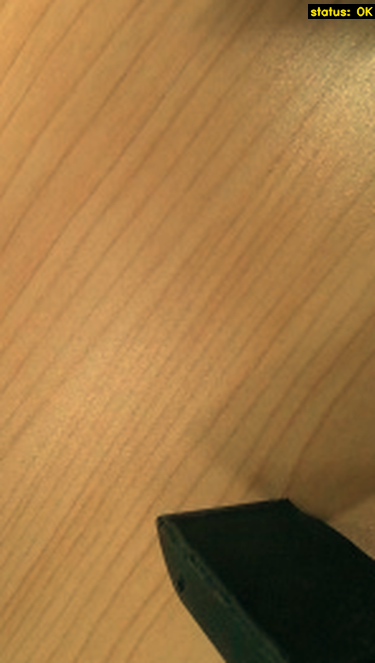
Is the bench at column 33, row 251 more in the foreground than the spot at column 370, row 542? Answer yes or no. no
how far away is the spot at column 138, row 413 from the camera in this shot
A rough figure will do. I'd estimate 11 cm.
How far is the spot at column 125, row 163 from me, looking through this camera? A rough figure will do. Around 11 cm.
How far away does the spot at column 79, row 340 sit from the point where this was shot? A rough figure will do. About 11 cm.
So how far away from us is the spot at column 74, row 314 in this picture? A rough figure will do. Around 11 cm.
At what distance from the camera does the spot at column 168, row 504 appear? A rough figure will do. 11 cm from the camera.
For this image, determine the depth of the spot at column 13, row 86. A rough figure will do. About 12 cm.
